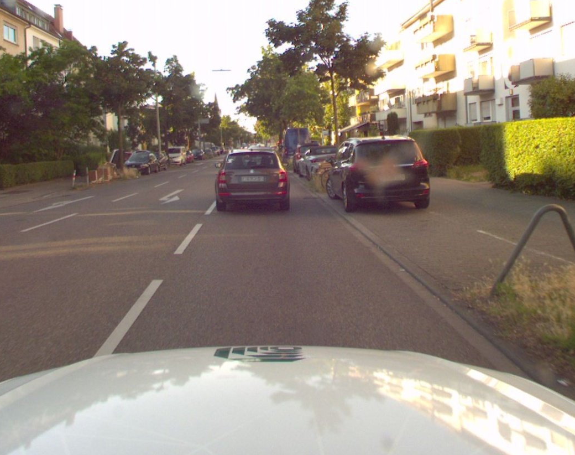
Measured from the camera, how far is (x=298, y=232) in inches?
374

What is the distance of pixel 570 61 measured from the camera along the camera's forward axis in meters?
24.3

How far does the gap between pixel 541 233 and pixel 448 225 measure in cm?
164

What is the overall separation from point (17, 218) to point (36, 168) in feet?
49.4

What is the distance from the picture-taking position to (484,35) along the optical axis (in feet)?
103

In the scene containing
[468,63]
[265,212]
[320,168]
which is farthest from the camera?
[468,63]

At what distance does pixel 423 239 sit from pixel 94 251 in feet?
16.1

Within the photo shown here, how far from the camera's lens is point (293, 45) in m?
17.9

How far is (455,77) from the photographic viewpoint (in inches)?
1502

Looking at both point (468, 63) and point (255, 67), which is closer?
point (468, 63)

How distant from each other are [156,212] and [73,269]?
5647 millimetres

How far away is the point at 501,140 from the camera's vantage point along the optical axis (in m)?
14.2

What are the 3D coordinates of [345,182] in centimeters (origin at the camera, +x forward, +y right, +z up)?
(1142, 119, 98)

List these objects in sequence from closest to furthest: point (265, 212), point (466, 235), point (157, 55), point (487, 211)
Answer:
point (466, 235) < point (487, 211) < point (265, 212) < point (157, 55)

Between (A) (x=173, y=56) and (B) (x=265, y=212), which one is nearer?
(B) (x=265, y=212)

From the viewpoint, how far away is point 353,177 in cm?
1135

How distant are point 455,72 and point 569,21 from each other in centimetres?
1409

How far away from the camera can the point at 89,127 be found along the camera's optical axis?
31.8 meters

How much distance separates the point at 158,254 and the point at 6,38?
3821 centimetres

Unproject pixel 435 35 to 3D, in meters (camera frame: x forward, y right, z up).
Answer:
(38.69, 10.83, 13.98)

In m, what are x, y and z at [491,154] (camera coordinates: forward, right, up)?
(14.83, 5.50, 2.00)

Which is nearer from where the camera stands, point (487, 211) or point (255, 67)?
point (487, 211)

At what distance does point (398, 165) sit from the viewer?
1130cm
